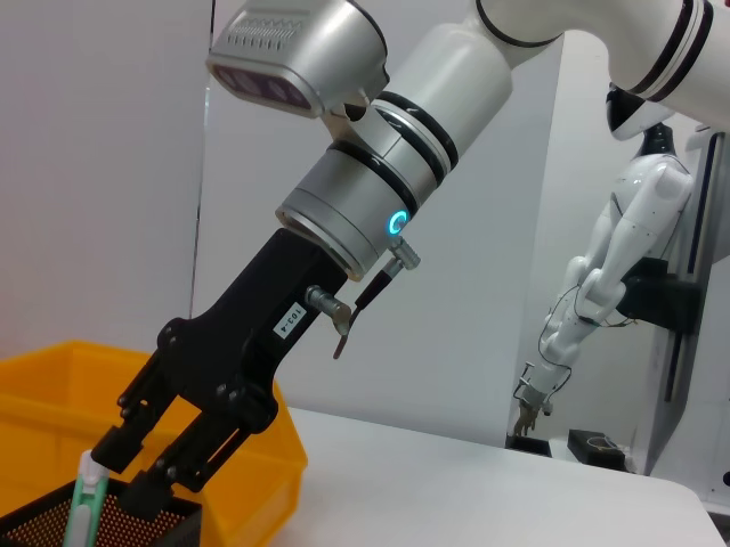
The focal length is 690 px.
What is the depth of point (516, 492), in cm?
66.3
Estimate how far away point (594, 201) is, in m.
2.366
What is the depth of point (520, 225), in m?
0.771
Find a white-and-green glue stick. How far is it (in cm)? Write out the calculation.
Location: (87, 501)
Edge pixels: (72, 497), (103, 504)
Apparent size = sqrt((103 - 72)**2 + (504 - 497)**2) = 32 px
Physical size ~ 1.6 cm
Distance = focal length * physical size / apparent size = 690 * 1.6 / 32 = 34.5 cm
